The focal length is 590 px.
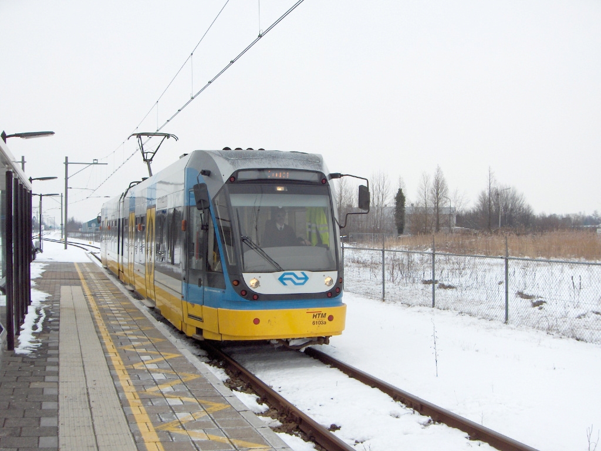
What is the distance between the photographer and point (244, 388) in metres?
7.26

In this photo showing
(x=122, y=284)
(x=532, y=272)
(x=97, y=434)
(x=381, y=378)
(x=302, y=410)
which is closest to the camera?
(x=97, y=434)

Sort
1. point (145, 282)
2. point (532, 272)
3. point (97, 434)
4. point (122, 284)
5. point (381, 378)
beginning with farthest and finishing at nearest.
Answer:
point (122, 284)
point (532, 272)
point (145, 282)
point (381, 378)
point (97, 434)

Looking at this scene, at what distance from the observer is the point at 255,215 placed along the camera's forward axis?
8.09 meters

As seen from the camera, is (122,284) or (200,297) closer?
(200,297)

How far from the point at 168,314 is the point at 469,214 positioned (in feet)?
200

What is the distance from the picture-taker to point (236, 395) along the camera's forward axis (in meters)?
6.64

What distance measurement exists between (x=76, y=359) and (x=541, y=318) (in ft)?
30.6

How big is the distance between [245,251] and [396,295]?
940 cm

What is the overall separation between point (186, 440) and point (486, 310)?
10.1m

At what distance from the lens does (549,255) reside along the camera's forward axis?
17.1 m

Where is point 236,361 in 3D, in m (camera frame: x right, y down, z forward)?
(-0.96, 2.04, 8.82)

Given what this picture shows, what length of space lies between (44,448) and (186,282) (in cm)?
446

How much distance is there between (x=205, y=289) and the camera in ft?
27.5

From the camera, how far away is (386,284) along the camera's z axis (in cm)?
1888

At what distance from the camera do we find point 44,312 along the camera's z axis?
12672 millimetres

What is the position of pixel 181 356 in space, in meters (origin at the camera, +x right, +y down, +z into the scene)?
(-1.72, 1.90, 8.48)

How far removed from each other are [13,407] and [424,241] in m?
22.5

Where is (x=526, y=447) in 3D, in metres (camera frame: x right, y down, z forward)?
(1.88, 1.85, 4.89)

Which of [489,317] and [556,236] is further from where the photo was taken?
[556,236]

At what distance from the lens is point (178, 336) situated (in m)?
10.9

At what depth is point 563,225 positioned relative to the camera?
147 ft

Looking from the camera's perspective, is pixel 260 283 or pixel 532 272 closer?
pixel 260 283
